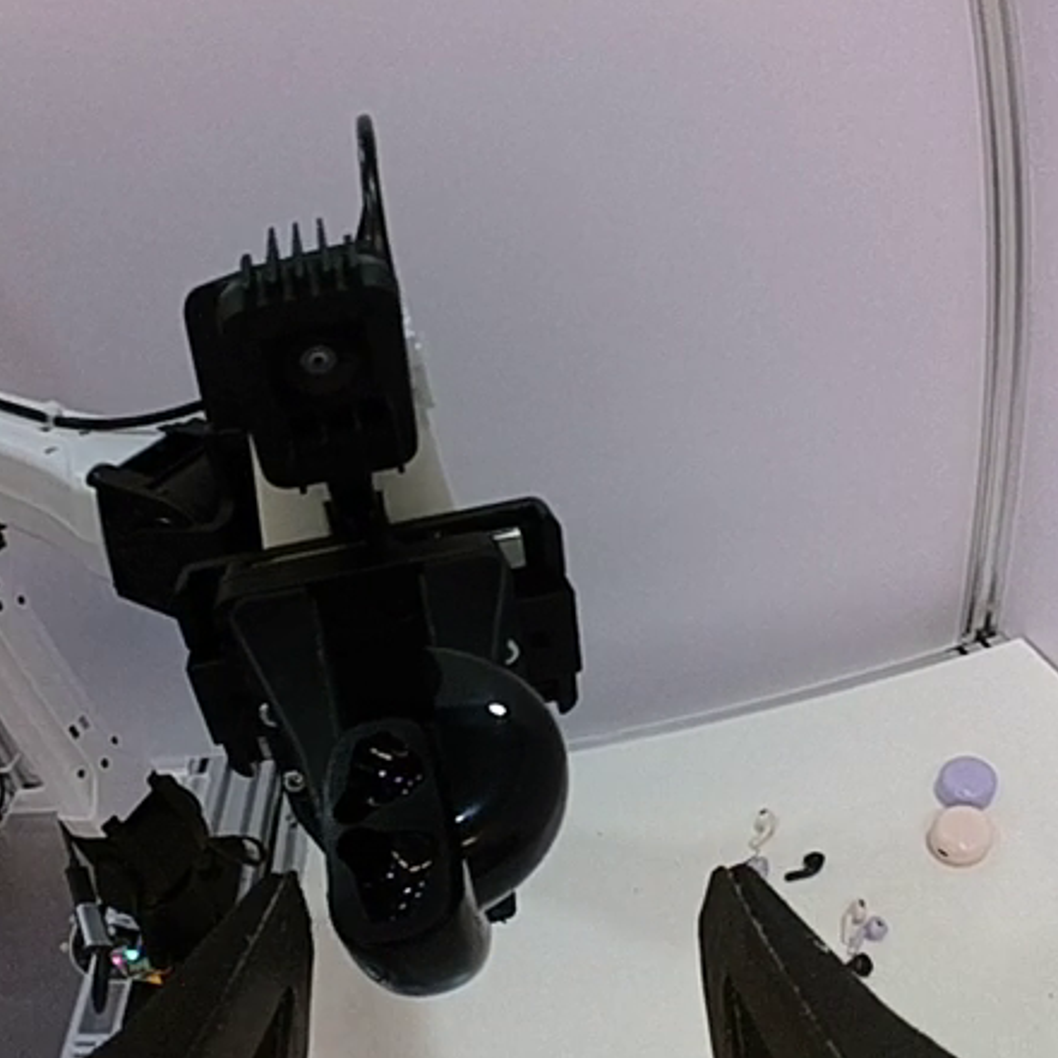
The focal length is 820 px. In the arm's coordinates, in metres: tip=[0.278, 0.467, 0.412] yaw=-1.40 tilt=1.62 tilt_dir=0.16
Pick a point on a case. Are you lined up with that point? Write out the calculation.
Case: at (437, 819)
Spot straight below the gripper: below the picture
Gap right in the picture ≈ -0.010 m
Gap up in the picture ≈ 0.021 m
Picture right, in the arm's axes = (cos(yaw), sin(yaw)) = (cos(-1.40), sin(-1.40)) = (0.170, -0.985)
Picture up, in the arm's axes = (-sin(yaw), cos(yaw)) = (0.985, 0.170)
Move = gap right × picture right + gap up × picture up = -0.010 × (0.170, -0.985) + 0.021 × (0.985, 0.170) = (0.019, 0.013) m
Target = tip + move = (0.278, 0.467) + (0.019, 0.013) = (0.297, 0.480) m
Length of the move = √(0.019² + 0.013²) = 0.023 m
Lined up (within 0.02 m)? 0.023 ≥ 0.02, so no
